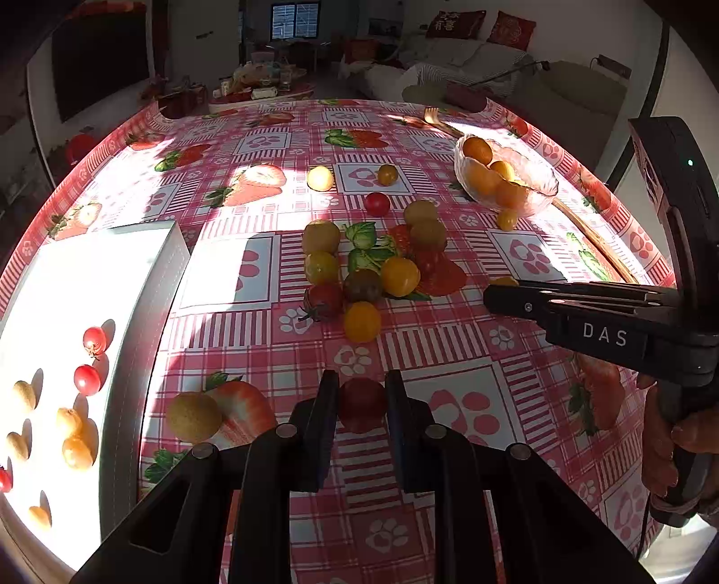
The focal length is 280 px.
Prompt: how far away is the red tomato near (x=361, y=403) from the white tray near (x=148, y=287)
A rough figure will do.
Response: 0.13 m.

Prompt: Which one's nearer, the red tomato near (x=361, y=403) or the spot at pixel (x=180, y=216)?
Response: The red tomato near (x=361, y=403).

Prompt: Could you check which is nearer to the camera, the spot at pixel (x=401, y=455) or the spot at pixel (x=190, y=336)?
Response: The spot at pixel (x=401, y=455).

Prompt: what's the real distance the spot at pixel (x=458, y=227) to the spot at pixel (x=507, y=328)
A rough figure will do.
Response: 0.10 m.

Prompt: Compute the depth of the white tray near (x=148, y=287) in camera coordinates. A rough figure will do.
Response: 0.12 m.

